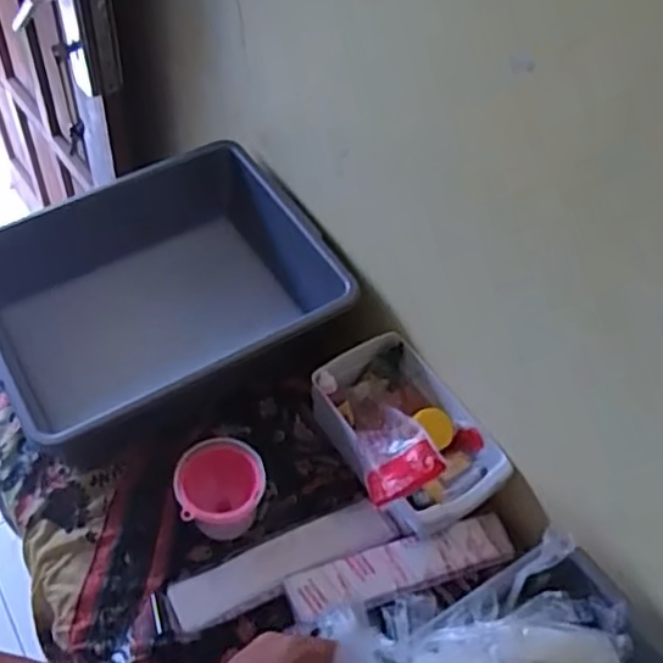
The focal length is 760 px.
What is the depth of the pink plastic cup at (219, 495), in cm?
76.1
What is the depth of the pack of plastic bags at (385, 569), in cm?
74.1
